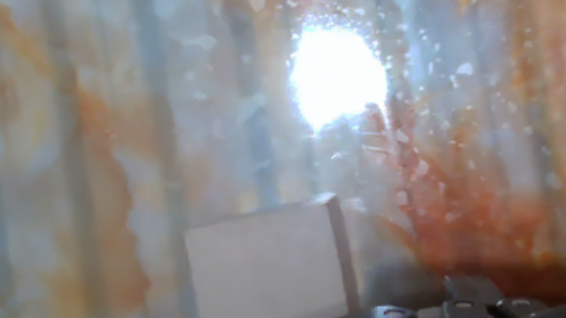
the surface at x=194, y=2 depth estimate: 33.1 cm
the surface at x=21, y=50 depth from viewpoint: 34.2 cm
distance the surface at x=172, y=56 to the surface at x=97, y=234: 9.5 cm
